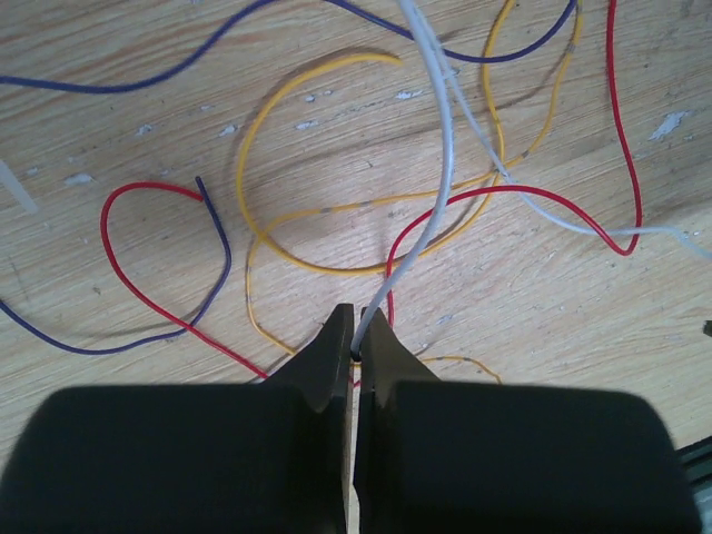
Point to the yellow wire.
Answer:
(334,269)

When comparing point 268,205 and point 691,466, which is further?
point 691,466

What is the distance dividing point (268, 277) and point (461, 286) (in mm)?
87

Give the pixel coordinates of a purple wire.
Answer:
[228,261]

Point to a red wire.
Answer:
(145,186)

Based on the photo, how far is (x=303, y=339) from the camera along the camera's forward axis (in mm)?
195

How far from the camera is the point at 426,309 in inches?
7.96

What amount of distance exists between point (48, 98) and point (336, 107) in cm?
9.1

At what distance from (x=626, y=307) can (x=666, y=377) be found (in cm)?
7.6

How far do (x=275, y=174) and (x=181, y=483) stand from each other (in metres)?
0.139

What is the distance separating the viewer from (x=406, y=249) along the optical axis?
0.609 feet

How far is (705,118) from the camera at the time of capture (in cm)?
18.8

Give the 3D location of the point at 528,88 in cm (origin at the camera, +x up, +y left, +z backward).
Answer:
(6.8, -6.7, -16.5)

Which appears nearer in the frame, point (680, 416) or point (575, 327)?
point (575, 327)

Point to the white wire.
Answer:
(450, 167)

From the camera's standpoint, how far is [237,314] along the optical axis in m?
0.182

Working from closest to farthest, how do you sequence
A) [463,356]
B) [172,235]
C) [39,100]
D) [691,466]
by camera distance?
[39,100]
[172,235]
[463,356]
[691,466]

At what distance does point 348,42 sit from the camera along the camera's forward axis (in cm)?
14.5

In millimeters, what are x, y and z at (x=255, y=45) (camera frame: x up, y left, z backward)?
(71, 32, -139)

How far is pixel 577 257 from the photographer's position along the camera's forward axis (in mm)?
207

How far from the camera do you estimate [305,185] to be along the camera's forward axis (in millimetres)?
163
